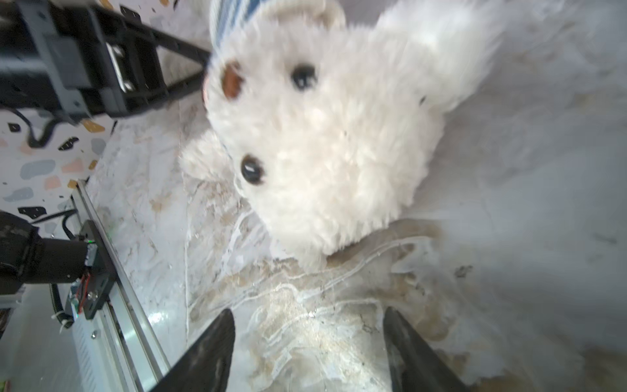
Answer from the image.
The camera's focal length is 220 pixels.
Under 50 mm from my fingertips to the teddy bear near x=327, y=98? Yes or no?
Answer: No
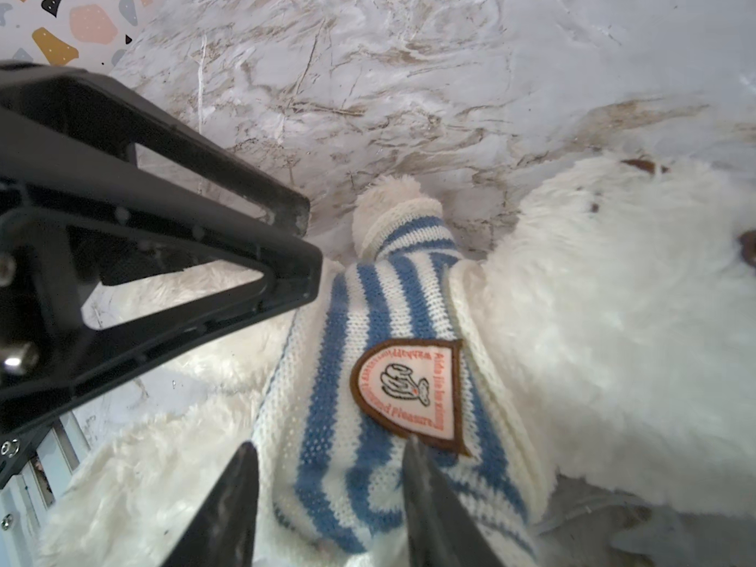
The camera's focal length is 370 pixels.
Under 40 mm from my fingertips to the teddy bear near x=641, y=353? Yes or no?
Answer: No
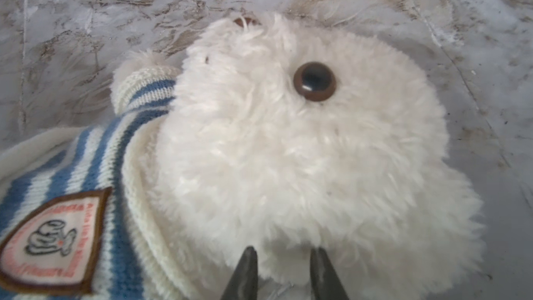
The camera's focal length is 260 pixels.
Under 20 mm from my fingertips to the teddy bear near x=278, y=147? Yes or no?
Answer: No
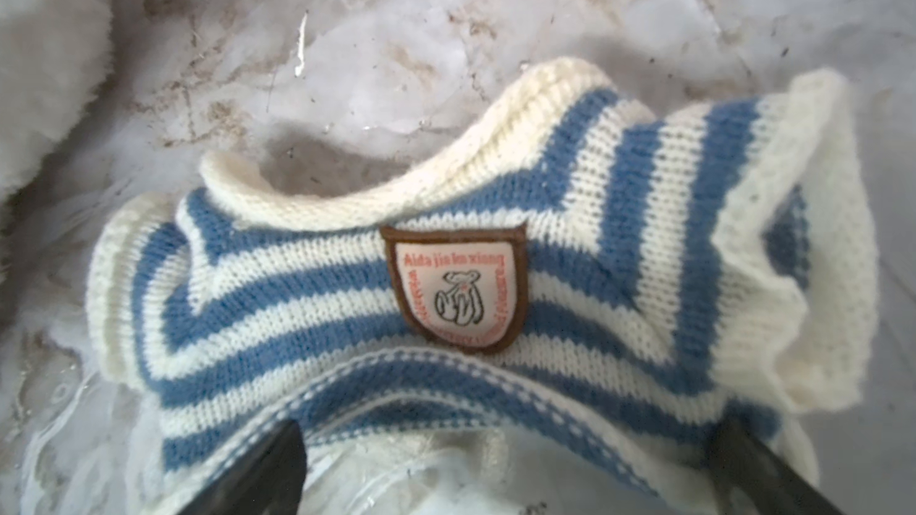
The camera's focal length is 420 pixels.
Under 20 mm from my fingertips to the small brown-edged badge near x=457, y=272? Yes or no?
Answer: No
